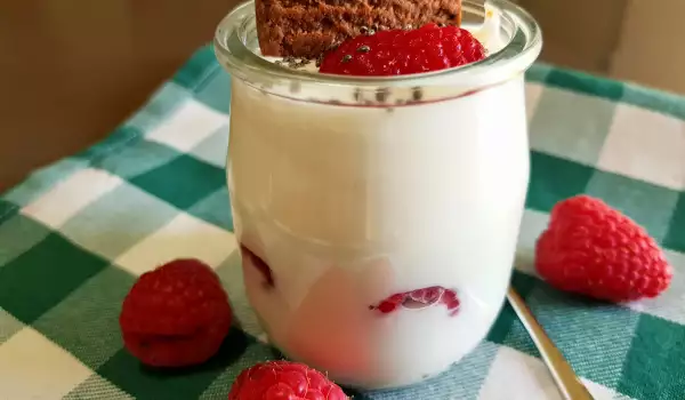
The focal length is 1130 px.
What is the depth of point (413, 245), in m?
0.25
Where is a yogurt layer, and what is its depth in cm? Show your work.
Position in the image: (376, 223)
Opposite edges: (246, 271), (526, 172)
Size in the image = √((526 - 246)² + (271 - 172)²) = 297 px
Physical size ≈ 6.7 cm
Depth = focal length × physical size / size in the image = 1130 × 6.7 / 297 = 25.5 cm
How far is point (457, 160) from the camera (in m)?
0.25
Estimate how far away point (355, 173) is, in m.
0.24
